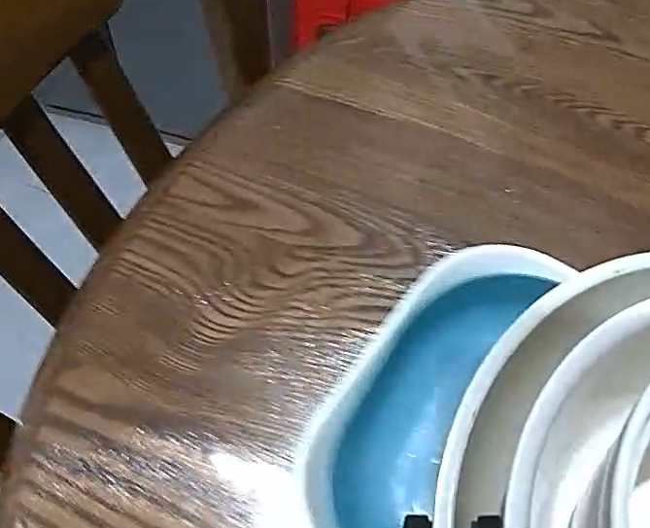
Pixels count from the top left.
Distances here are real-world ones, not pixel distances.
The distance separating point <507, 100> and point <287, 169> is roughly 0.136 m.
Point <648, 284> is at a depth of 0.133 m.
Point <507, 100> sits 0.333 m from the camera.
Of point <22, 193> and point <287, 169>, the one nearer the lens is point <287, 169>.
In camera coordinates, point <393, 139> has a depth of 0.315 m.
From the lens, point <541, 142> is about 0.311 m away.
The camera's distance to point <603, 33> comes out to 0.385 m.
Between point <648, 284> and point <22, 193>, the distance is 1.584 m.
